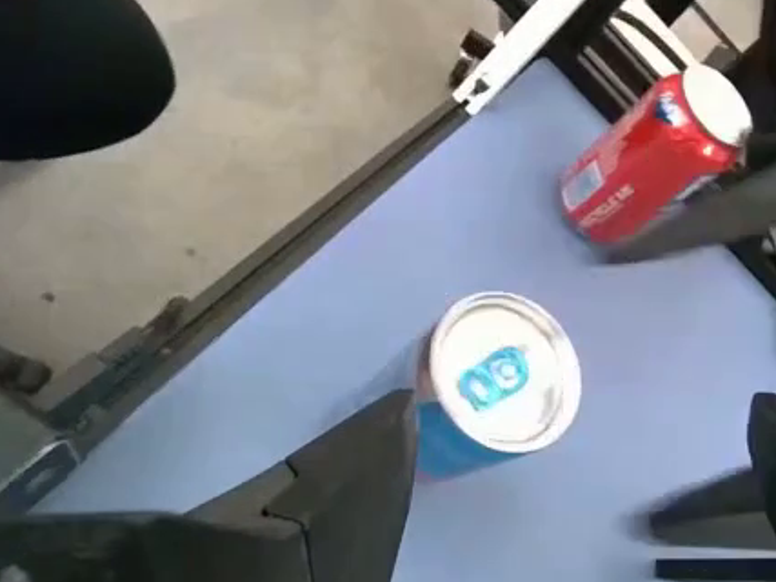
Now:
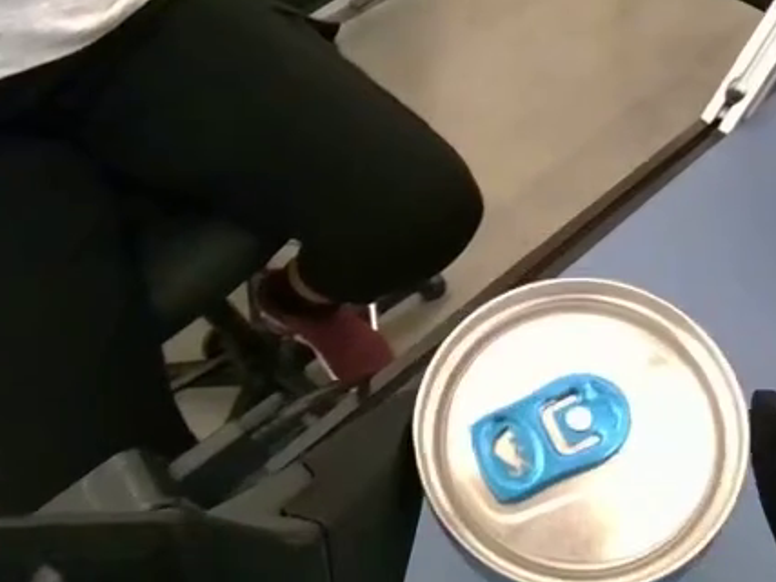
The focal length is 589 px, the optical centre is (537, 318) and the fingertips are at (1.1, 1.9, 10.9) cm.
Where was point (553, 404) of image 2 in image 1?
[497, 360]
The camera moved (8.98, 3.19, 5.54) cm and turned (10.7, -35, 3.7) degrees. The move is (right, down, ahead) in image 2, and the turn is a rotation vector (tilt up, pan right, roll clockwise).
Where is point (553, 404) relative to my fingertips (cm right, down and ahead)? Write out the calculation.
In image 1: (497, 360)
Lens distortion: small
With the camera's turn undone = (497, 360) rotated by (-10.7, 35, -3.7) degrees = (907, 484)
Disparity in x = 907 - 553 = 354 px
Pixels from centre = 907 - 537 = 370 px
Depth = (focal length * move right - pixels from centre * move ahead) / disparity = (589 * 8.98 - 370 * 5.54) / 354 = (5289.22 - 2049.8) / 354 = 3239.42 / 354 = 9.2 cm
Right of the camera = (x - centre x) * depth / focal length = (553 - 537) * 9.2 / 589 = 0.2 cm
Down from the camera = (y - centre y) * depth / focal length = (404 - 318) * 9.2 / 589 = 1.3 cm
Offset = (right, down, depth) - fingertips = (0.2, 1.3, 9.2) - (1.1, 1.9, 10.9) = (-0.9, -0.6, -1.7) cm
Would closing now pinch that exact spot? maybe
